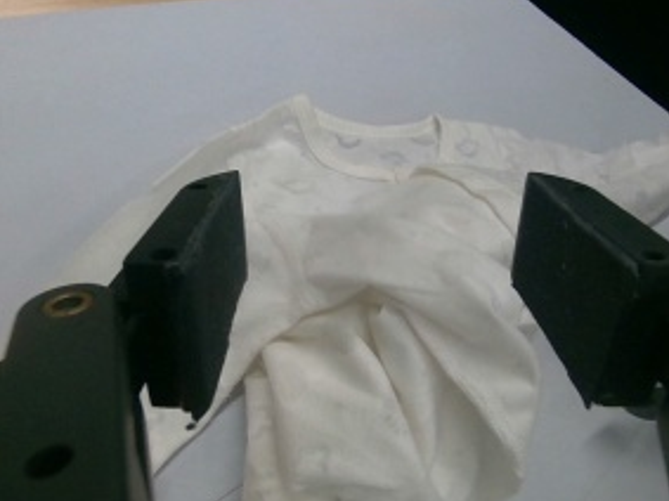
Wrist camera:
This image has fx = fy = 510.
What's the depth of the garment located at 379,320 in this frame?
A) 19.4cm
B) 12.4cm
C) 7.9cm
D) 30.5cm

A

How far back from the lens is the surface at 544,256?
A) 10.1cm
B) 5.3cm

A

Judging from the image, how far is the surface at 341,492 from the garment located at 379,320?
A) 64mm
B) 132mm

A

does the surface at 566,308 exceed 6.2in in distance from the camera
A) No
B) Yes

A

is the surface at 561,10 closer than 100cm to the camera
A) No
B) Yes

B

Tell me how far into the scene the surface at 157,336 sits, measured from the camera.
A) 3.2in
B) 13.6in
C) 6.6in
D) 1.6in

A

